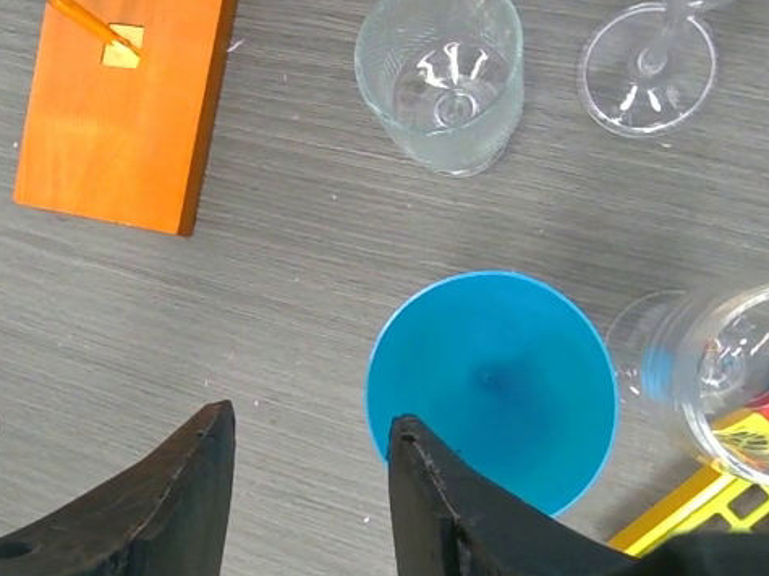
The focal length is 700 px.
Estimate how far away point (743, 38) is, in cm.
35.0
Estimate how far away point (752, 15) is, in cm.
34.9
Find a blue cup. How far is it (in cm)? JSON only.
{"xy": [462, 361], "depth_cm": 26.2}
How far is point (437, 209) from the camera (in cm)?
39.4
